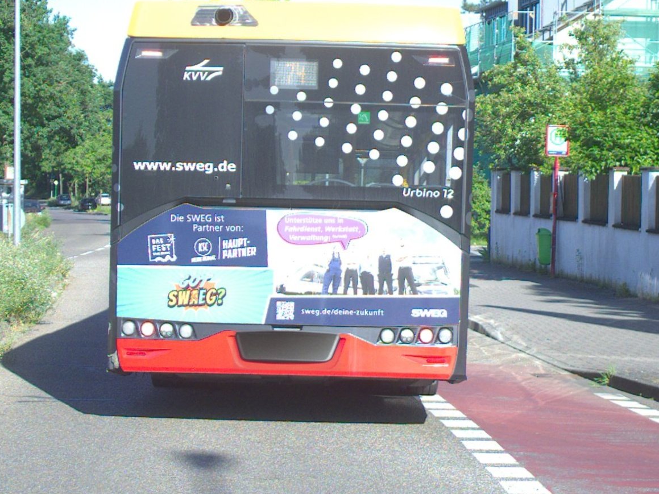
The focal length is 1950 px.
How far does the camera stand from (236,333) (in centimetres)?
1330

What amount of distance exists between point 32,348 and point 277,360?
762 cm

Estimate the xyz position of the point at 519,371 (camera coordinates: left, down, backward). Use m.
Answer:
(-1.94, 1.26, -19.91)

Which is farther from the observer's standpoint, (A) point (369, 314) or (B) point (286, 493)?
(A) point (369, 314)

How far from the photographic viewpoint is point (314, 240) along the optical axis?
13237 mm

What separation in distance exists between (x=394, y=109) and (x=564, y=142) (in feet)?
85.5

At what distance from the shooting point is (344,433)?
14.1 m

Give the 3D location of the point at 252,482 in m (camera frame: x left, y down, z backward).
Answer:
(0.45, 1.35, -11.26)

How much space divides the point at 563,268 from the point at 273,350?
27726 millimetres

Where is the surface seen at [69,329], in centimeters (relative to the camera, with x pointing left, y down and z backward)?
(313, 98, -2341)

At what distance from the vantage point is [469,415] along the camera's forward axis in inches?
610

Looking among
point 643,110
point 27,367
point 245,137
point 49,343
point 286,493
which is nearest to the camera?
point 286,493

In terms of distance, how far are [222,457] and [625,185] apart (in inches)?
937

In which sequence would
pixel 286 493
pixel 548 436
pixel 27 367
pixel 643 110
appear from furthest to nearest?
pixel 643 110 → pixel 27 367 → pixel 548 436 → pixel 286 493

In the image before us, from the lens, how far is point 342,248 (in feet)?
43.5

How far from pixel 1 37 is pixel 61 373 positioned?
5322 cm

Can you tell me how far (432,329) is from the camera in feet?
43.7

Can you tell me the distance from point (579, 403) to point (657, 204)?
16.5 metres

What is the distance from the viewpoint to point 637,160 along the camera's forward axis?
3440 centimetres

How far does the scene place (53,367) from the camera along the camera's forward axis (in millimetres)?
18463

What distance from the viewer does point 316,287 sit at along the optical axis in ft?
43.4

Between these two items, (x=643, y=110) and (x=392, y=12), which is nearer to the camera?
(x=392, y=12)

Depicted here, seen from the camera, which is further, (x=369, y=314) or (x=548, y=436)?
(x=548, y=436)
